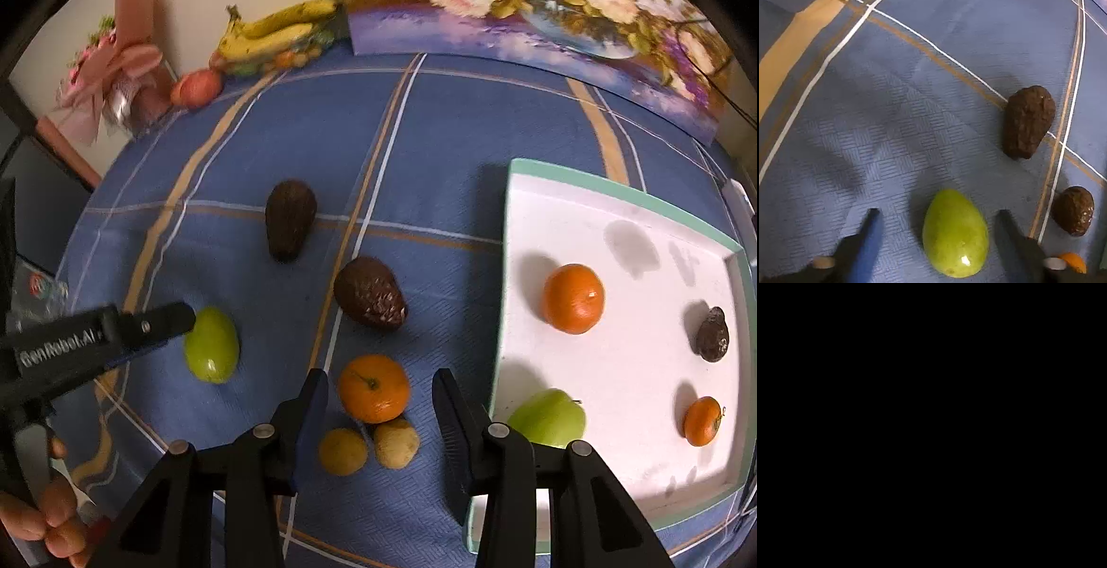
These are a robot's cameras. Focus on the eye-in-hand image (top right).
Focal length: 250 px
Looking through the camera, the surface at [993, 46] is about 203 mm away.
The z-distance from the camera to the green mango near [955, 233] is 127 mm.
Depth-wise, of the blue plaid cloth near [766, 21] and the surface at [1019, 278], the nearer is the surface at [1019, 278].
